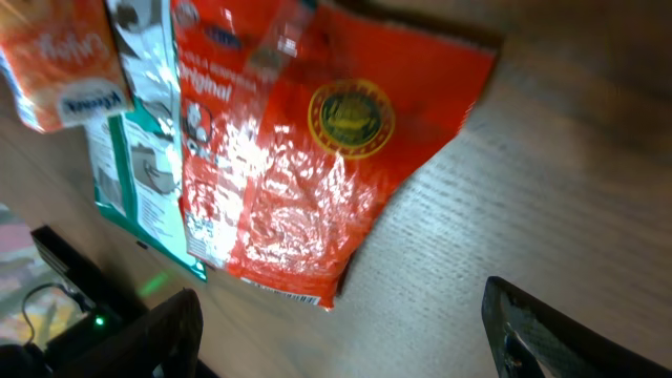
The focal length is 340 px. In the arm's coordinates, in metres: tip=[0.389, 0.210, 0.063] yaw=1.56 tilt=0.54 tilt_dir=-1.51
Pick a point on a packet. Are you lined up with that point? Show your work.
Packet: pixel (330, 95)
Going straight down, the gripper lands at: (418, 202)
Gap right in the picture ≈ -0.026 m
Gap up in the picture ≈ 0.050 m
Picture right, in the arm's axes = (cos(yaw), sin(yaw)) = (cos(1.56), sin(1.56)) = (0.011, 1.000)
Picture up, in the arm's axes = (-sin(yaw), cos(yaw)) = (-1.000, 0.011)
Move = gap right × picture right + gap up × picture up = -0.026 × (0.011, 1.000) + 0.050 × (-1.000, 0.011) = (-0.050, -0.025) m
Goal = tip + move = (0.389, 0.210) + (-0.050, -0.025) = (0.339, 0.185) m
Distance to move = √((-0.050)² + (-0.025)²) = 0.056 m
Lined up (within 0.02 m)? 0.056 ≥ 0.02, so no
